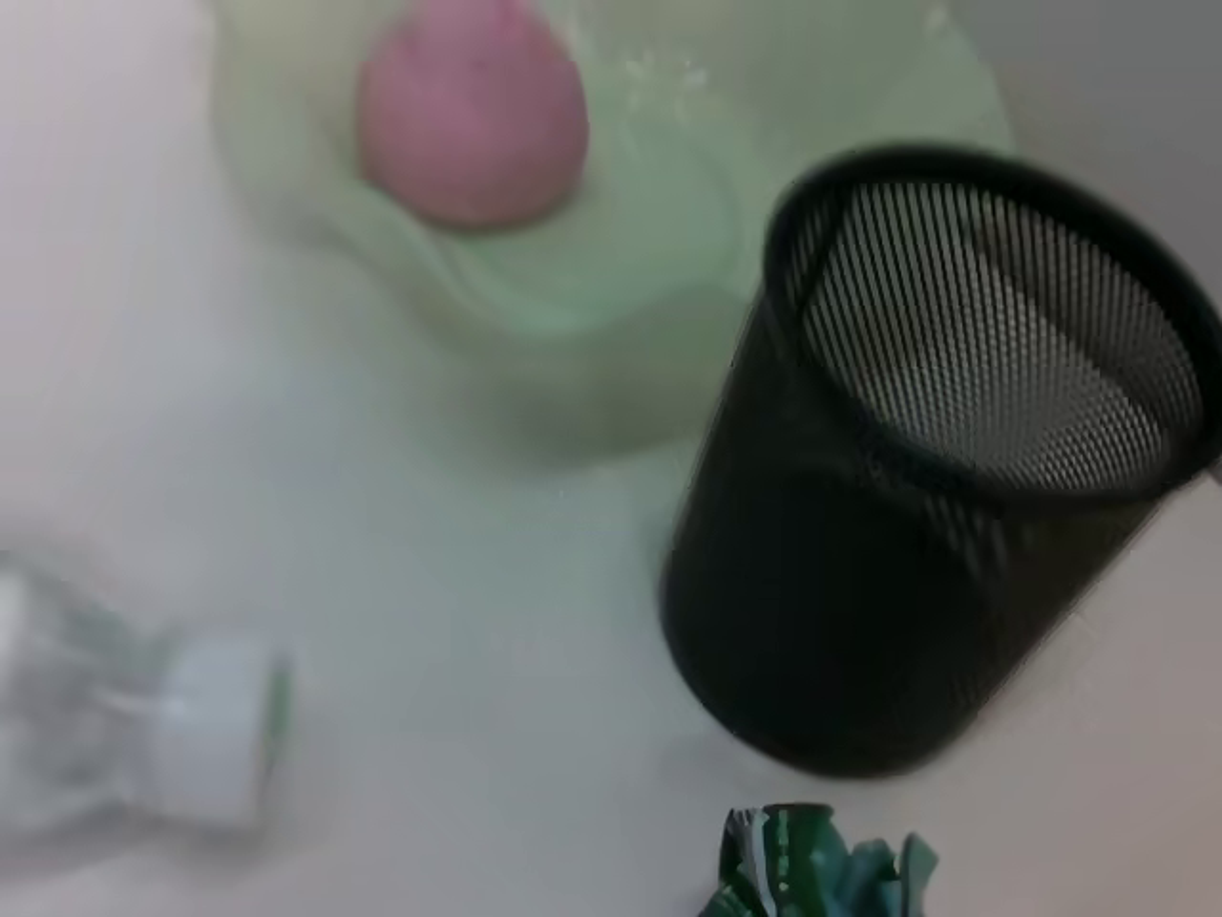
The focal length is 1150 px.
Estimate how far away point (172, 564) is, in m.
0.254
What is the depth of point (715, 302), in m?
0.331
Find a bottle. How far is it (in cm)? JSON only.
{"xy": [121, 717], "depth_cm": 19.8}
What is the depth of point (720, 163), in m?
0.365
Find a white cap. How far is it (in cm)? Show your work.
Position in the image: (218, 721)
Edge pixels: (195, 822), (235, 639)
Size in the image = √((235 − 195)² + (822 − 639)²) = 187 px
Actual size ≈ 3.4 cm
Depth = focal length × actual size / size in the image = 1150 × 3.4 / 187 = 20.9 cm
